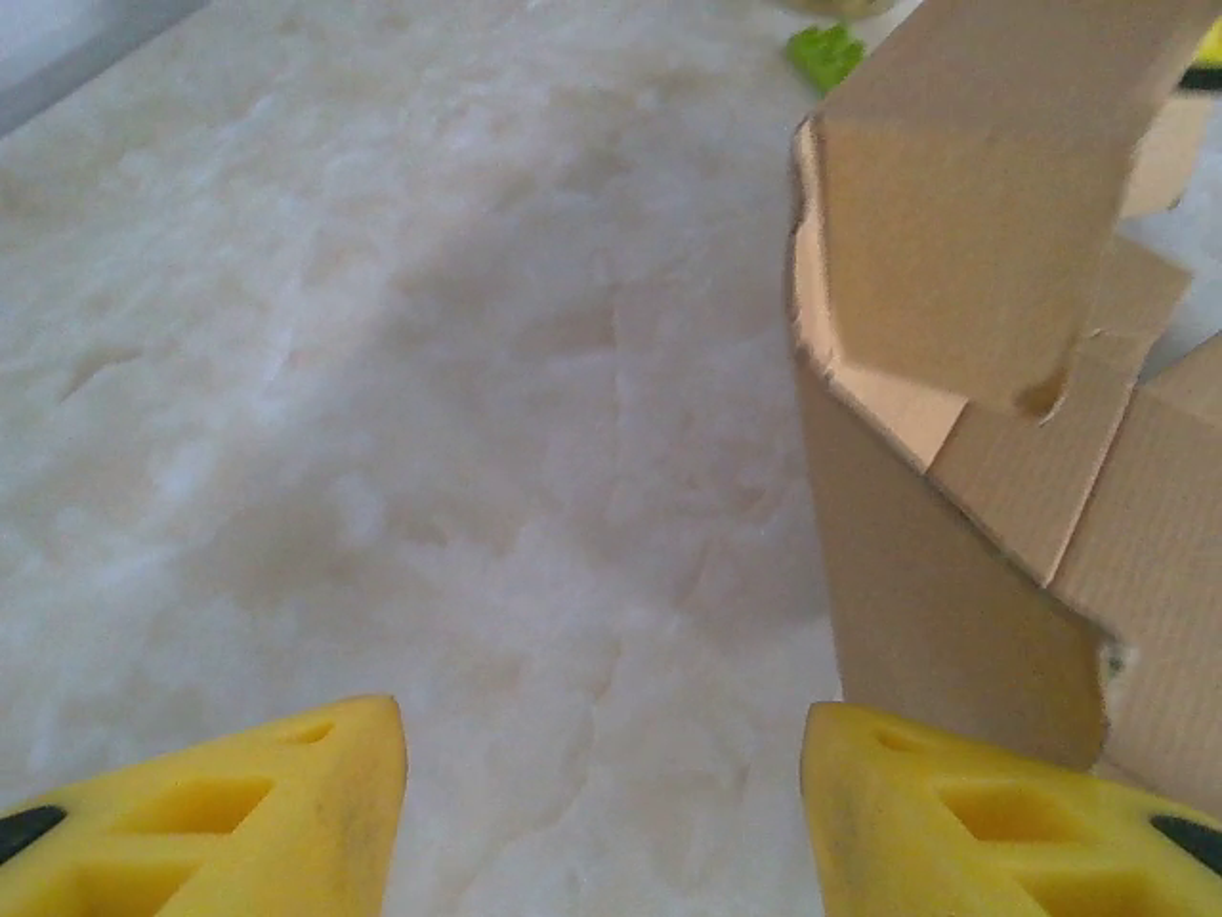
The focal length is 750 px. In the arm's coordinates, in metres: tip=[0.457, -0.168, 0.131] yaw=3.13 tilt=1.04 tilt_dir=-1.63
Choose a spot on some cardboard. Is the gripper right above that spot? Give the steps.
Cardboard: pixel (1020, 497)
Where the gripper would land: (567, 847)
Offset right in the image ≈ 0.151 m
Offset up in the image ≈ 0.107 m
Image right, in the arm's axes = (cos(yaw), sin(yaw)) = (cos(3.13), sin(3.13)) = (-1.000, 0.012)
Image up, in the arm's axes = (-sin(yaw), cos(yaw)) = (-0.012, -1.000)
Move = offset right × image right + offset up × image up = 0.151 × (-1.000, 0.012) + 0.107 × (-0.012, -1.000) = (-0.152, -0.105) m
Goal = tip + move = (0.457, -0.168) + (-0.152, -0.105) = (0.305, -0.273) m
Distance to move = √((-0.152)² + (-0.105)²) = 0.185 m
Lined up (within 0.02 m)? 0.185 ≥ 0.02, so no
